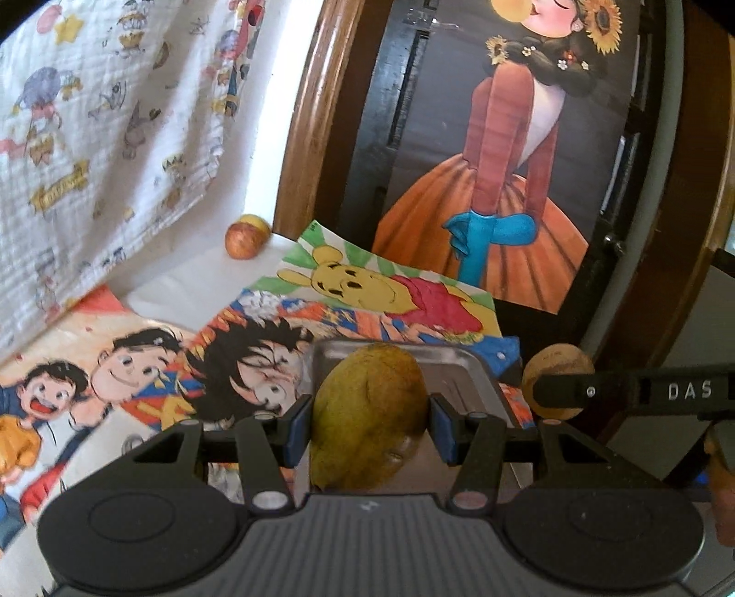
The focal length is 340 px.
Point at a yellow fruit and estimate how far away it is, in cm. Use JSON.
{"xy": [371, 407], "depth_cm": 11.9}
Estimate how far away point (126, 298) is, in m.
0.345
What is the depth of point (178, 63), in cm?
26.8
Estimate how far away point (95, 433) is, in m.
0.181
